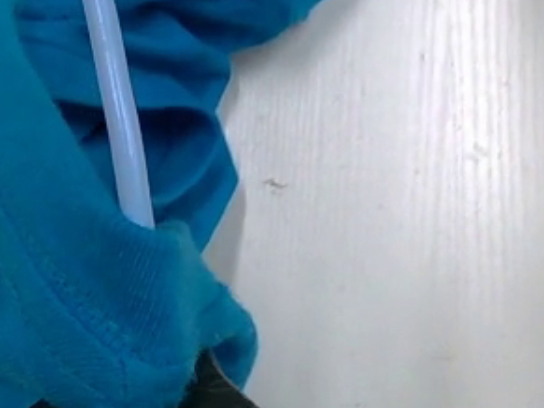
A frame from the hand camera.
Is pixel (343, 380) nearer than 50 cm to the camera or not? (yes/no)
yes
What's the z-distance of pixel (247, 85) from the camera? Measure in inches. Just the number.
13
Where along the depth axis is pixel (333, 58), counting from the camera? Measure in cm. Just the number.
32
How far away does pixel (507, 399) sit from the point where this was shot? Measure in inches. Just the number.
12
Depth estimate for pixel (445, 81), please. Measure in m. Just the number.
0.33
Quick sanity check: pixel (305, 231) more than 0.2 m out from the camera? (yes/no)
yes
